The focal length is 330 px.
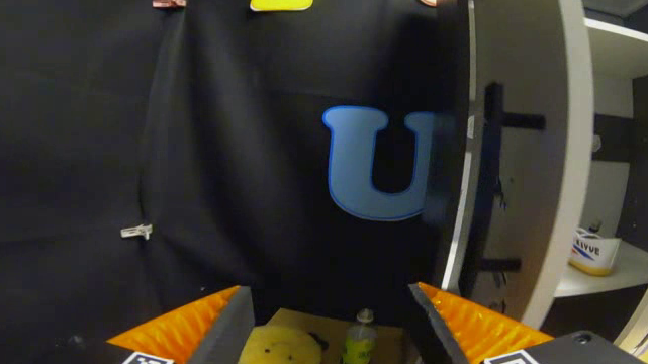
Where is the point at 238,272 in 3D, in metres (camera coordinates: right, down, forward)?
(-0.242, 0.299, 0.872)

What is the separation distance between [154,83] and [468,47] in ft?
2.538

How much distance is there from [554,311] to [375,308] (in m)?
0.462

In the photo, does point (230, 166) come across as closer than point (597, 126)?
No

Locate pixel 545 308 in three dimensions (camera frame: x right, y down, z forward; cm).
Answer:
(12.7, 9.0, 14.3)

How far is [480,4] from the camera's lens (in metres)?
0.288

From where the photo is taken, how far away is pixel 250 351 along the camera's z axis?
533 mm

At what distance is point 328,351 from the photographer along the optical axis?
0.682m

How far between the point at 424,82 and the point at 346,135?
0.756ft

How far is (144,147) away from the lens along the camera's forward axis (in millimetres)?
760

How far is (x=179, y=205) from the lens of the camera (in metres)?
0.825

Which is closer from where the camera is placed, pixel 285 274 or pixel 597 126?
pixel 597 126

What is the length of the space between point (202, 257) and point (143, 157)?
35.5 cm

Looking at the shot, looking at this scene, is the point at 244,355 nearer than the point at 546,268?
No

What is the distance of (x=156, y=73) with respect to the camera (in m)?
0.749

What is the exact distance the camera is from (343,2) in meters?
0.697

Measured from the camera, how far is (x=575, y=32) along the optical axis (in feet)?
0.377
